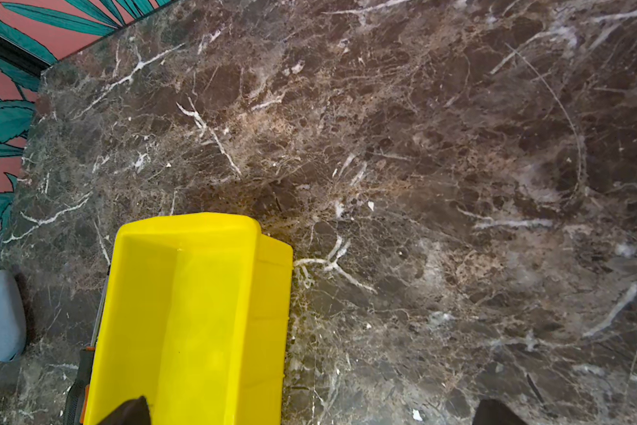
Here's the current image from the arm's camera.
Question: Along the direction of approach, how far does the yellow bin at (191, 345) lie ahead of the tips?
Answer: 198 mm

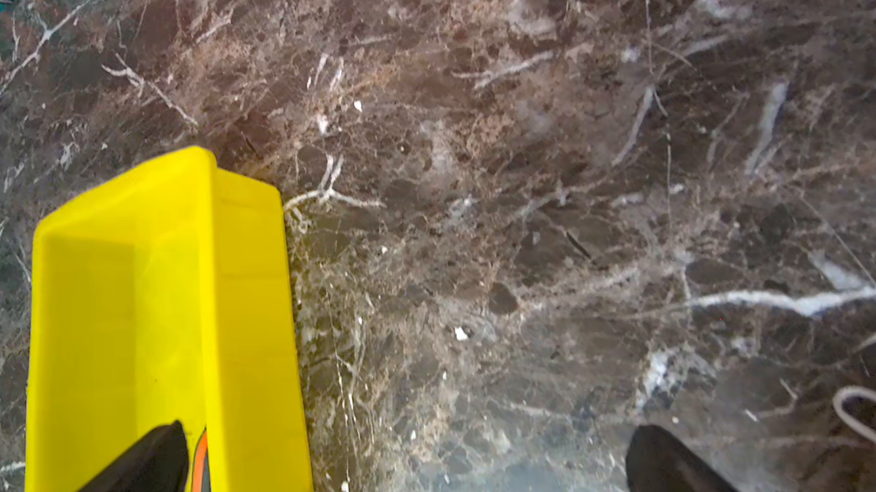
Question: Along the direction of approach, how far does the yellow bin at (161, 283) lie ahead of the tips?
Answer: 229 mm

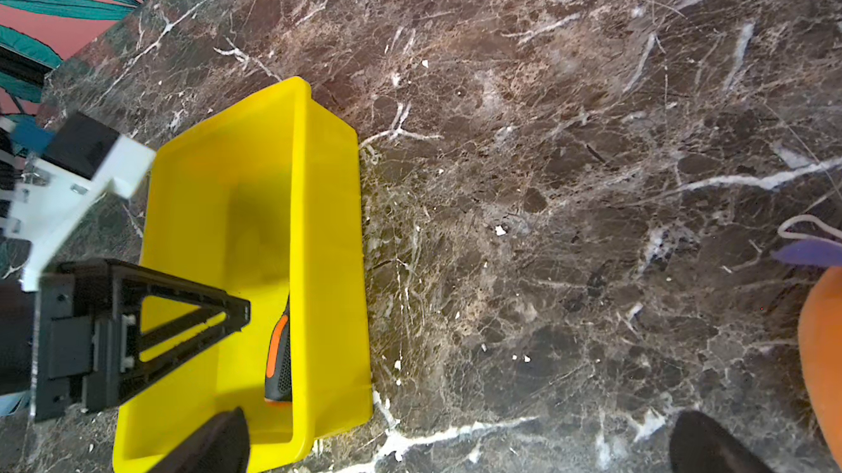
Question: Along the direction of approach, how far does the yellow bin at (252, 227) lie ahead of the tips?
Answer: 282 mm

